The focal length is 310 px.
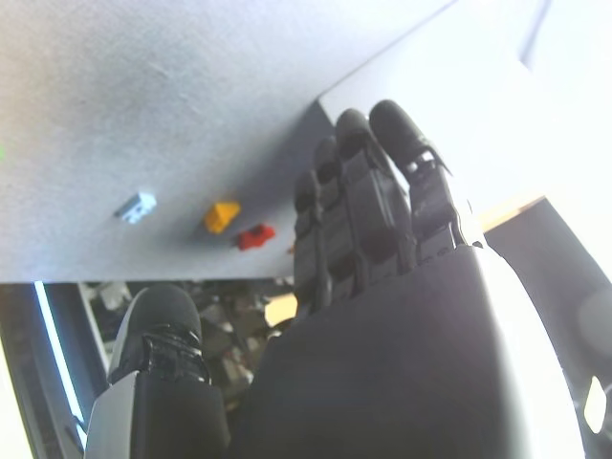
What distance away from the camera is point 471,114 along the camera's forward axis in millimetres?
238

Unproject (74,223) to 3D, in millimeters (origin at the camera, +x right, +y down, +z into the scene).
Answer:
(-224, -18, 276)

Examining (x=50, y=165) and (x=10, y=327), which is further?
(x=10, y=327)

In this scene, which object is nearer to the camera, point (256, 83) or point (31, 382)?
point (256, 83)

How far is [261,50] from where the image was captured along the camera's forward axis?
8.25 inches

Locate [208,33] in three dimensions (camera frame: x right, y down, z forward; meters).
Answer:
(-0.069, -0.123, 0.183)

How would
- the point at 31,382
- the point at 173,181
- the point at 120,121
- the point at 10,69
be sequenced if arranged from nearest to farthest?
the point at 10,69, the point at 120,121, the point at 173,181, the point at 31,382

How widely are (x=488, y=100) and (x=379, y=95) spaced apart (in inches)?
3.29

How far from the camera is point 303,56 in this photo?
23.1 cm

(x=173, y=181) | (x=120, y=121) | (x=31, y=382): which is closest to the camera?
(x=120, y=121)

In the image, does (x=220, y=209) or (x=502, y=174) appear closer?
(x=502, y=174)

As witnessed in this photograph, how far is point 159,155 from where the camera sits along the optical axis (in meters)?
0.25

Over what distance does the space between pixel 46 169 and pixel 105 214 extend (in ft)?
0.26

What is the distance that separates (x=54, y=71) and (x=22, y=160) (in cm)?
7.4

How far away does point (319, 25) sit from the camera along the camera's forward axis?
213 millimetres

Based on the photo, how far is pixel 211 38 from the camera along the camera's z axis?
0.19 metres

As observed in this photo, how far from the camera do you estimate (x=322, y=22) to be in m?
0.21

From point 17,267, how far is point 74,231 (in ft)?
0.23

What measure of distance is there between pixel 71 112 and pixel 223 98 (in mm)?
94

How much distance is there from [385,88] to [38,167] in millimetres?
261

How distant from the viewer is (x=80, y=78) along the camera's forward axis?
171mm

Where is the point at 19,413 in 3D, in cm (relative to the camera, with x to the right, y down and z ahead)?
(-42.8, 23.6, 42.2)

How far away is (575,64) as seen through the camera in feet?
1.12
